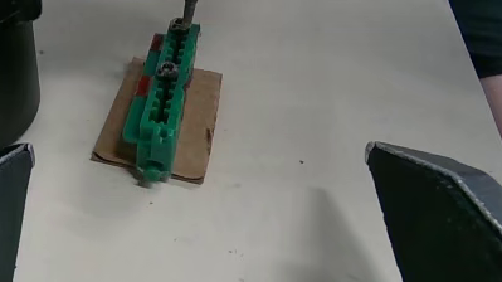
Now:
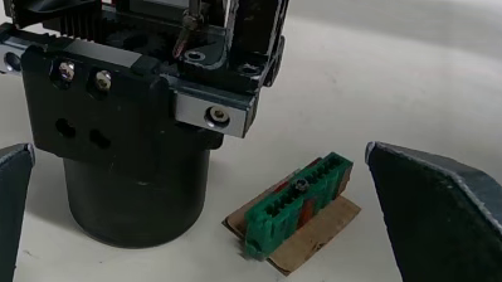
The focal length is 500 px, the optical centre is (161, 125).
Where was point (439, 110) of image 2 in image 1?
out of view
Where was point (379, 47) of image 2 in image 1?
out of view
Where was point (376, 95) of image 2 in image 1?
out of view
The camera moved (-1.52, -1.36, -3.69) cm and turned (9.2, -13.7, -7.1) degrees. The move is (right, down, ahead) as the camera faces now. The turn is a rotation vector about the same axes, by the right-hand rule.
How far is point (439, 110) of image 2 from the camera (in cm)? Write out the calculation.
Same point in image 1: out of view, so can't triangulate
Depth by eye ~ 22.6 cm
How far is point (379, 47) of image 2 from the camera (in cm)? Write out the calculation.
Same point in image 1: out of view, so can't triangulate
Depth by eye ~ 27.2 cm
